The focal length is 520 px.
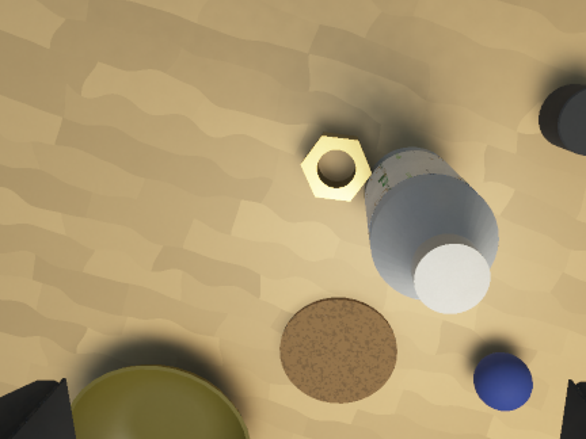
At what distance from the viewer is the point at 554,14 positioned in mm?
302

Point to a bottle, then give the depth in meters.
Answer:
(429, 231), 0.216 meters

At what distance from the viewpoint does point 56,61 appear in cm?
34.3

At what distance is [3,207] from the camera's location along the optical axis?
37.5 cm

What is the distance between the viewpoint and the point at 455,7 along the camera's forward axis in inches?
12.12

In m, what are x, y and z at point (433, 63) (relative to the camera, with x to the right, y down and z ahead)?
(0.088, -0.097, 0.318)

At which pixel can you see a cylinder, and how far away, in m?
(583, 118), 0.285 m

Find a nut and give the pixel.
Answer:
(331, 186)

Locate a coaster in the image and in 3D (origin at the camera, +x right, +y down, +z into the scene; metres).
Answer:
(338, 350), at (0.034, 0.095, 0.376)

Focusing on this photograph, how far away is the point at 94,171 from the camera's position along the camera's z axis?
361 mm

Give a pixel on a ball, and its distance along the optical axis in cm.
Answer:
(502, 381), 33.4 cm

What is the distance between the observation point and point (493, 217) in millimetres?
235

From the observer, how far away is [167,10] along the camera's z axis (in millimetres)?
327

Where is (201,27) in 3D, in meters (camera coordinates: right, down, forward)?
(-0.054, -0.117, 0.328)

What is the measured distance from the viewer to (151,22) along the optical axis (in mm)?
330
